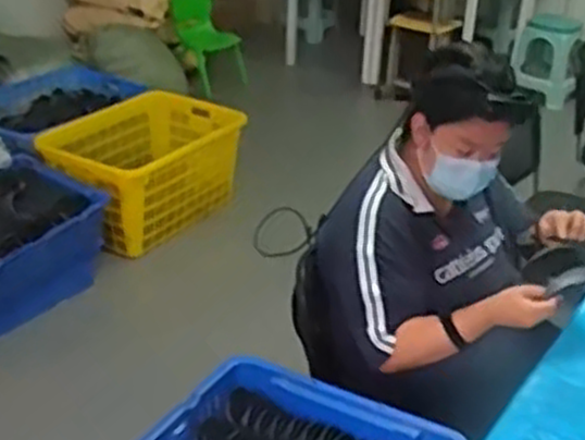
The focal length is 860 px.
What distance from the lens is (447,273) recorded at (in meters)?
1.685

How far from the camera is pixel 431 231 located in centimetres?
171.5

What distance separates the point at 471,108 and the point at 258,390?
0.651 m

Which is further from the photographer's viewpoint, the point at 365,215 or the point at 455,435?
the point at 365,215

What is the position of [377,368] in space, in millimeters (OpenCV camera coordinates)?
(167, 290, 1673)

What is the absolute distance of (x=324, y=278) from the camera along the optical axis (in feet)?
5.843

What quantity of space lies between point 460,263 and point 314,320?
0.336 meters

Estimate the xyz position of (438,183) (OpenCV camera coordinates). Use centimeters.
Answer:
(28.4, -7.0, 166.2)

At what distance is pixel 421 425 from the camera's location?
136.9 cm

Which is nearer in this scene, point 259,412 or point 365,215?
point 259,412

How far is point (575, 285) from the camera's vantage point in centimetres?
154.8

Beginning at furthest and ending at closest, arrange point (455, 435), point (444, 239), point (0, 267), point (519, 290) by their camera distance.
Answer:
point (0, 267) → point (444, 239) → point (519, 290) → point (455, 435)

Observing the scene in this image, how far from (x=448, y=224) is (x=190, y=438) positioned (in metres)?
0.717

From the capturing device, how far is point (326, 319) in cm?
179.8

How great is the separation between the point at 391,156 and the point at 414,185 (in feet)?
0.246

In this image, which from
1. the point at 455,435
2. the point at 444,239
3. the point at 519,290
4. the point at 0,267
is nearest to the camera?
the point at 455,435

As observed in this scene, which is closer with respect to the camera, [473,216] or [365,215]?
[365,215]

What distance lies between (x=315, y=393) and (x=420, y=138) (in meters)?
0.547

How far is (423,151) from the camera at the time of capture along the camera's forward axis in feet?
5.442

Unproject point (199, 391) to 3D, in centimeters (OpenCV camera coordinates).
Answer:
(-15.1, 27.9, 140.5)

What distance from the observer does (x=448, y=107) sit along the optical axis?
5.368 feet

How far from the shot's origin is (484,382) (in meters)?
1.639

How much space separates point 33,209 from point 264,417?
167.0 centimetres
